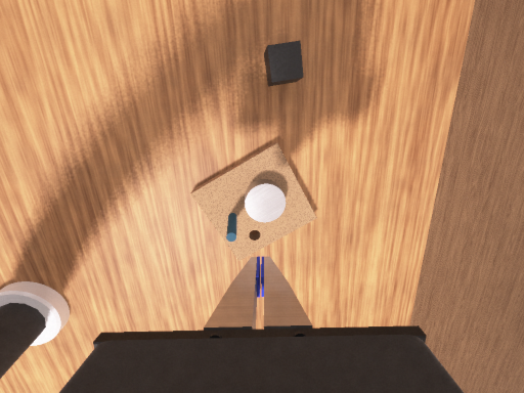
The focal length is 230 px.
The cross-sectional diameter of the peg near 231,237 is 1.0 centimeters.
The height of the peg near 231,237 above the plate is 5.2 centimeters.
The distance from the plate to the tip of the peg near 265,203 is 2.2 centimeters.
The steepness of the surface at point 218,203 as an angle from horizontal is 0 deg.
